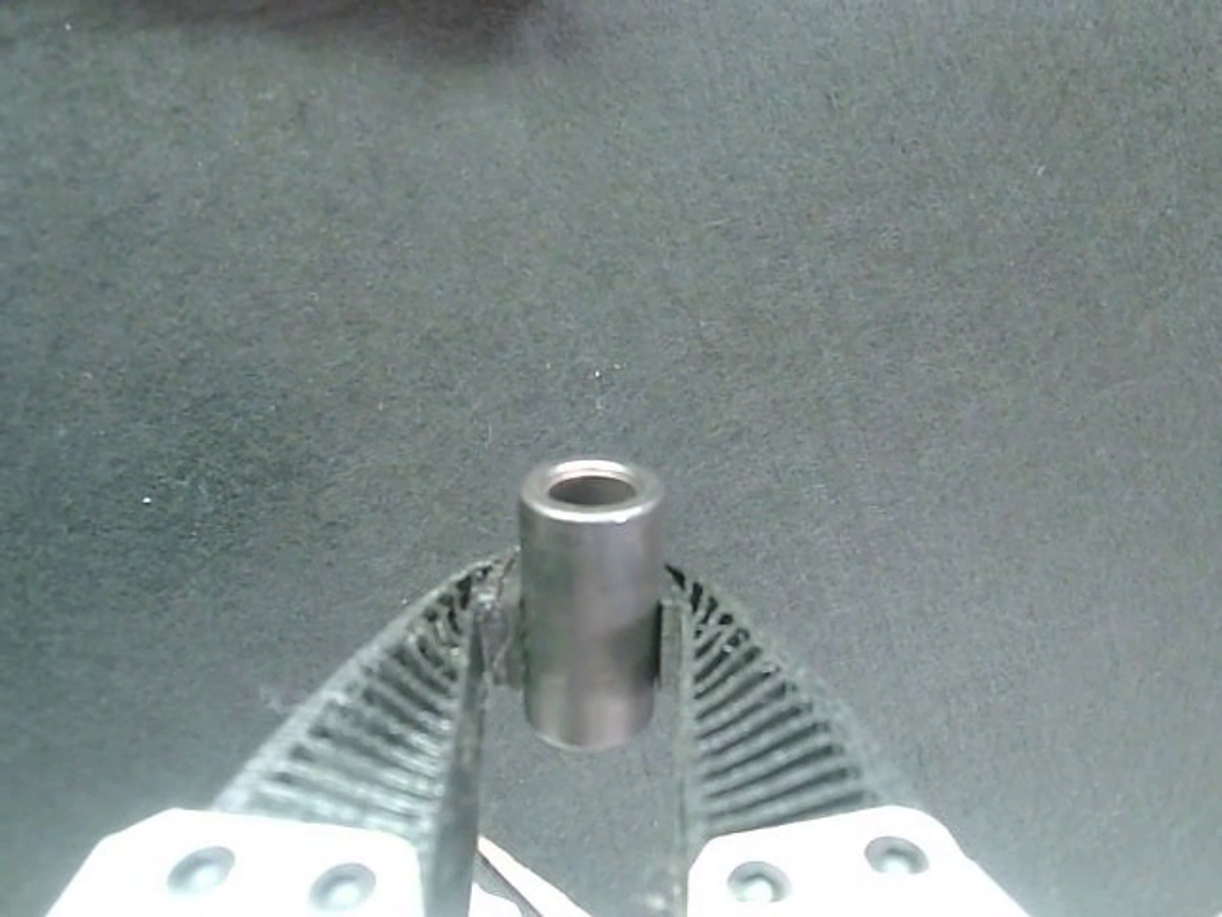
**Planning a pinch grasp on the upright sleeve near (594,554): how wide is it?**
Something like 1.9cm.

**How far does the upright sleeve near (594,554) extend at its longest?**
Probably 4.1cm.

